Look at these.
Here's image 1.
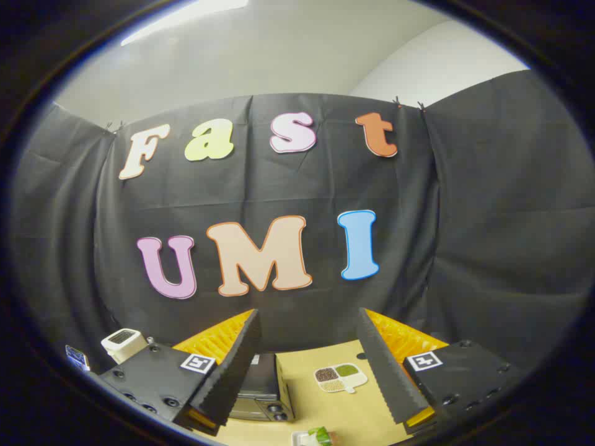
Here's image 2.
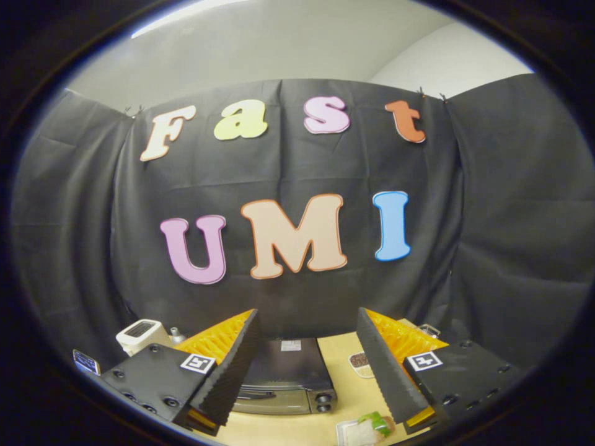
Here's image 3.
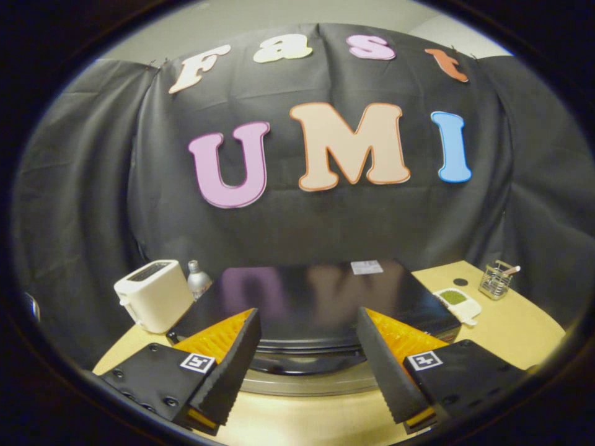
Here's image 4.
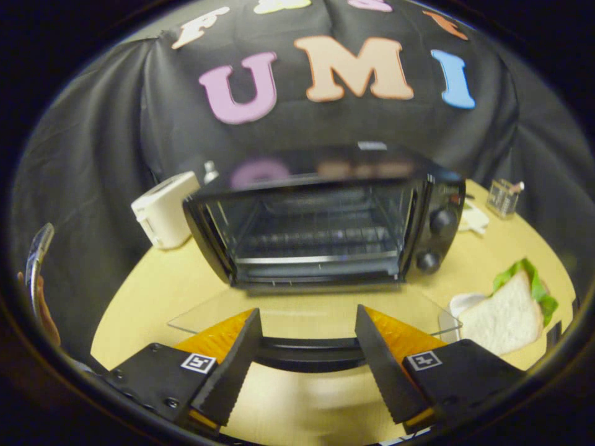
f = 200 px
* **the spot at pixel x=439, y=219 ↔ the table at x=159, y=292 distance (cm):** 51
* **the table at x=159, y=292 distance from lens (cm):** 34
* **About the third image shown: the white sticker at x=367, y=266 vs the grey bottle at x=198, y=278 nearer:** white sticker
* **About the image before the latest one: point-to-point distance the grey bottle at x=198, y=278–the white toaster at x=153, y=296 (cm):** 16
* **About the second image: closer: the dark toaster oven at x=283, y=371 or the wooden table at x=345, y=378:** dark toaster oven
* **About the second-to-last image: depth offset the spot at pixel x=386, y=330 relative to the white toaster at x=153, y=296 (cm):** -29
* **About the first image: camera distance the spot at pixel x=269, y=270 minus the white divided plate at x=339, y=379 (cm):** 27
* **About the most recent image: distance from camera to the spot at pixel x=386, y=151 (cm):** 29
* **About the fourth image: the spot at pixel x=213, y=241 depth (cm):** 26
